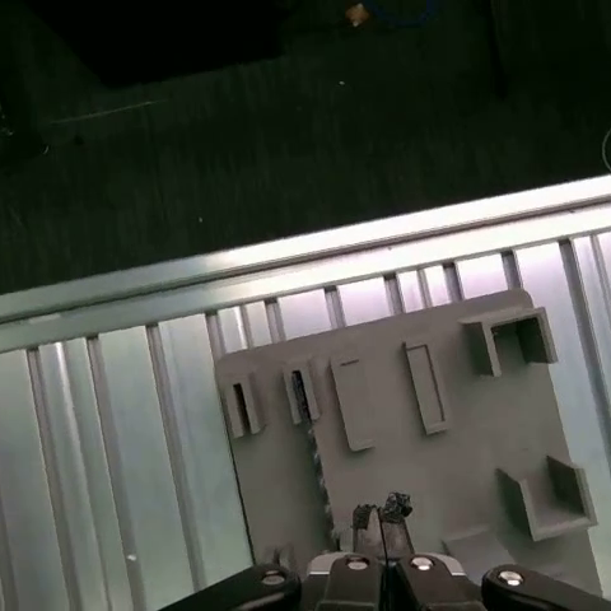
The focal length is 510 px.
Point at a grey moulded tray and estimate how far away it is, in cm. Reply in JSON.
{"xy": [430, 404], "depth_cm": 31.0}
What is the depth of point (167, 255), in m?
1.169
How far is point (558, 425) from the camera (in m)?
0.320
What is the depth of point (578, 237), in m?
0.337
